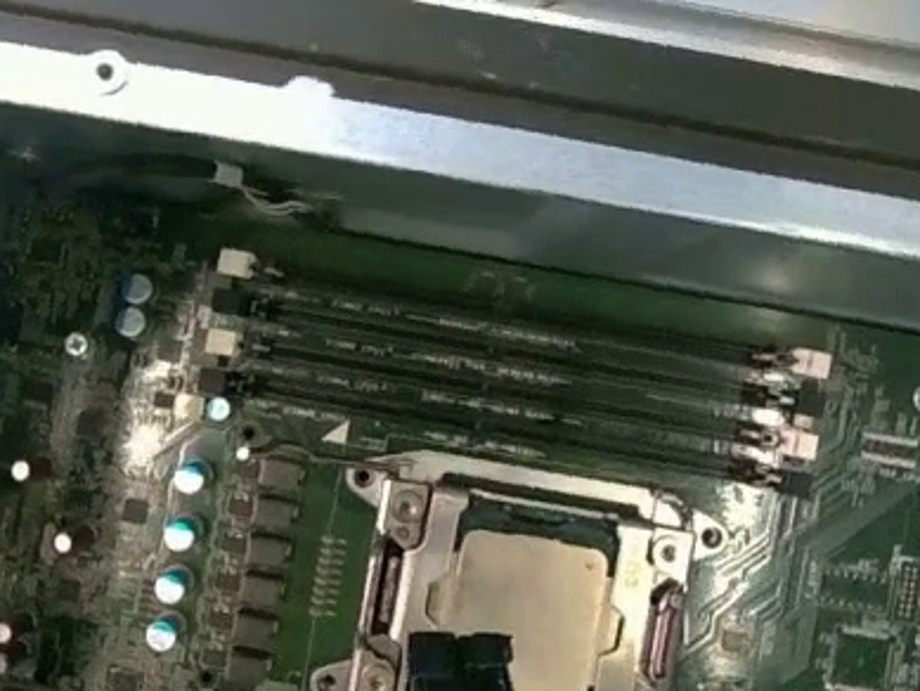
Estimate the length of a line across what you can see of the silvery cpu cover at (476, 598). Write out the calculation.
Real size ≈ 8.4 cm
Edges: (364, 580), (681, 632)
Apparent size = √((681 − 364)² + (632 − 580)²) = 321 px
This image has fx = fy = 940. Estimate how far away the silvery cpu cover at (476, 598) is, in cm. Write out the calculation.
Distance = focal length × real size ÷ apparent size = 940 × 8.4 ÷ 321 = 24.6 cm
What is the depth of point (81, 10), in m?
0.10
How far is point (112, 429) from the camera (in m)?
0.25
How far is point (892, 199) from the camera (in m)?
0.10
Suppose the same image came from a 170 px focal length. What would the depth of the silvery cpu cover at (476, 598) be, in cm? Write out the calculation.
Distance = focal length × real size ÷ apparent size = 170 × 8.4 ÷ 321 = 4.4 cm
